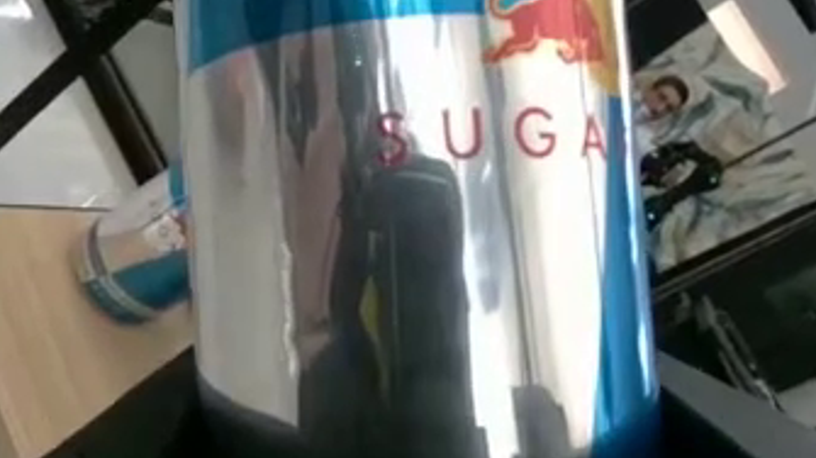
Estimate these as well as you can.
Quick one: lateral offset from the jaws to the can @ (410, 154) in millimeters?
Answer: 5 mm left
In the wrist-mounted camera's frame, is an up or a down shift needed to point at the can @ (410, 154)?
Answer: up
